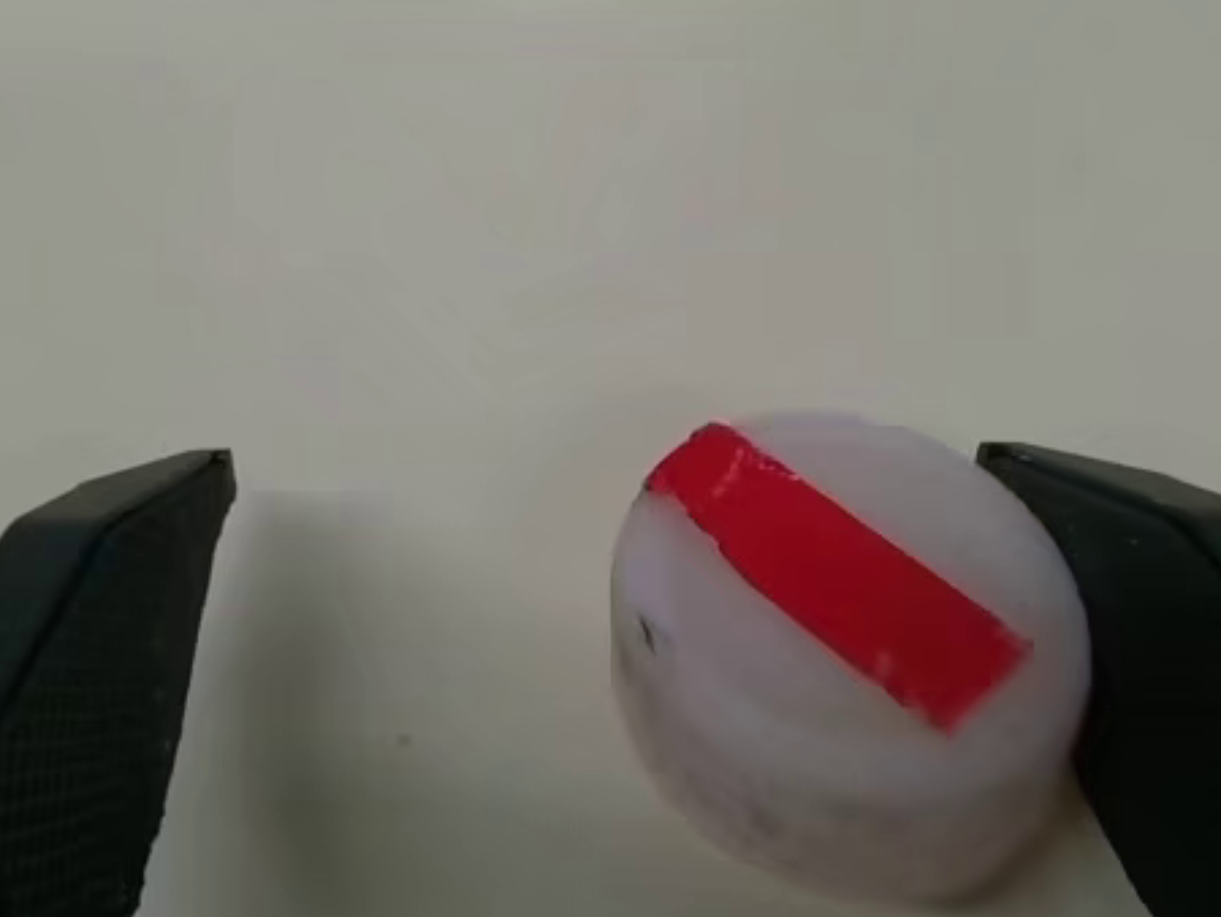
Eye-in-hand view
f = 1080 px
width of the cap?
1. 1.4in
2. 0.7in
1. 1.4in

